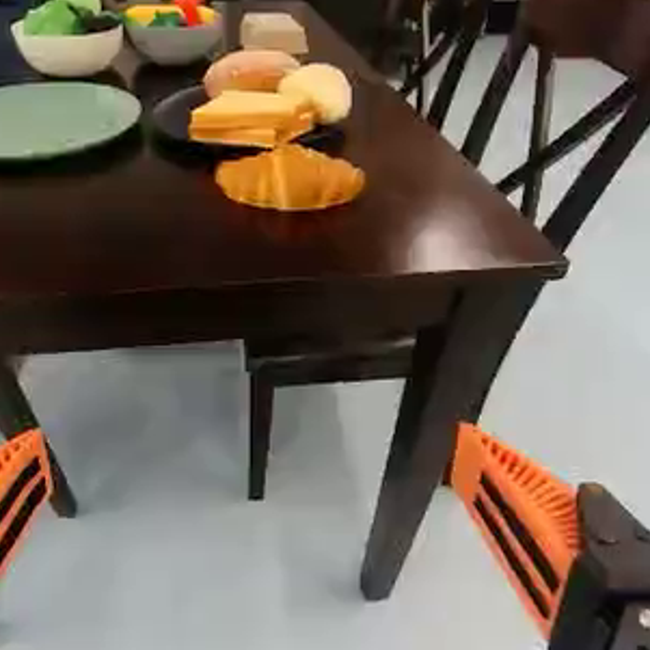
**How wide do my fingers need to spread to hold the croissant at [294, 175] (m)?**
0.060

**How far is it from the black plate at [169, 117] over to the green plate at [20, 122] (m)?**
0.185

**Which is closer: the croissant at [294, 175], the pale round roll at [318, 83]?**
croissant

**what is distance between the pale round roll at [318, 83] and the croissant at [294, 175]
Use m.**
0.224

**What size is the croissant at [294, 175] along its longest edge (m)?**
0.141

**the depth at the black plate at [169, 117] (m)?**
0.636

